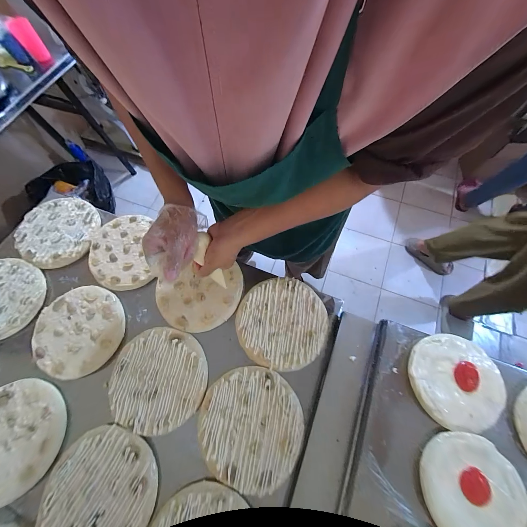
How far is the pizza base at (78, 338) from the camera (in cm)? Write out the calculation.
Endpoints: (32, 332), (125, 331)
Physical size ≈ 21.3 cm
Size in the image = √((125 - 32)² + (332 - 331)²) = 93 px
Focal length ≈ 230 px
Depth = focal length · physical size / size in the image = 230 · 21.3 / 93 = 52.7 cm
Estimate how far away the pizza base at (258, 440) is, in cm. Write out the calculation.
Endpoints: (251, 366), (251, 496)
Physical size ≈ 25.2 cm
Size in the image = 496 - 366 = 130 px
Depth = focal length · physical size / size in the image = 230 · 25.2 / 130 = 44.6 cm
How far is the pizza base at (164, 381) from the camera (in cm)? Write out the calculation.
Endpoints: (158, 327), (158, 435)
Physical size ≈ 23.0 cm
Size in the image = 435 - 327 = 108 px
Depth = focal length · physical size / size in the image = 230 · 23.0 / 108 = 49.0 cm
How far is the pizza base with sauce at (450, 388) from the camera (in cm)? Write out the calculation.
Endpoints: (454, 335), (454, 431)
Physical size ≈ 16.9 cm
Size in the image = 431 - 335 = 96 px
Depth = focal length · physical size / size in the image = 230 · 16.9 / 96 = 40.5 cm
